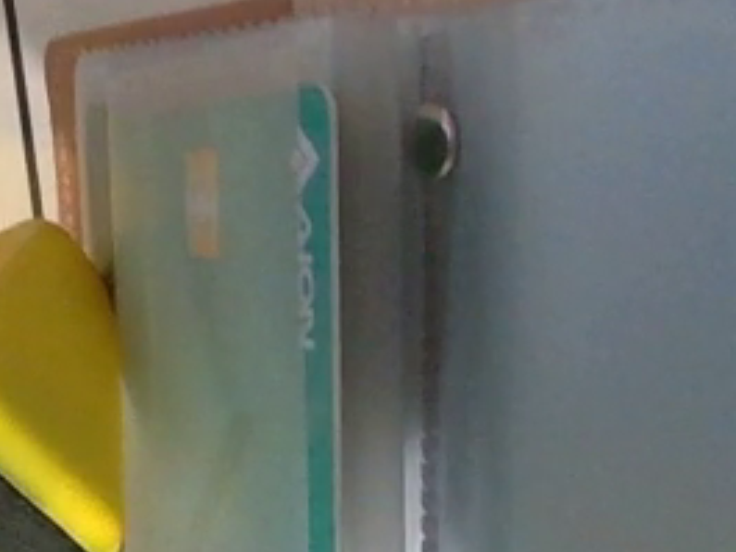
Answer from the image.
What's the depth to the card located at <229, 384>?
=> Along the camera's viewing axis, the card located at <229, 384> is 11 centimetres out.
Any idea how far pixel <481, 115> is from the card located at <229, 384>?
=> The segment joining pixel <481, 115> and the card located at <229, 384> has a length of 4 centimetres.
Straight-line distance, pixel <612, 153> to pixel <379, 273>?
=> The distance separating pixel <612, 153> and pixel <379, 273> is roughly 3 centimetres.
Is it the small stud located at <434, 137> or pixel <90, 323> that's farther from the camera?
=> Of the small stud located at <434, 137> and pixel <90, 323>, the one farther from the camera is pixel <90, 323>.
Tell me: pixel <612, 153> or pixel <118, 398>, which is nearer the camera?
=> Of pixel <612, 153> and pixel <118, 398>, the shallower in depth is pixel <612, 153>.
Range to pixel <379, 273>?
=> Measured from the camera, pixel <379, 273> is 10 centimetres away.
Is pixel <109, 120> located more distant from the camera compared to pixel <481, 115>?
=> yes
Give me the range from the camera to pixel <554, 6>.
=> Pixel <554, 6> sits 9 centimetres from the camera.
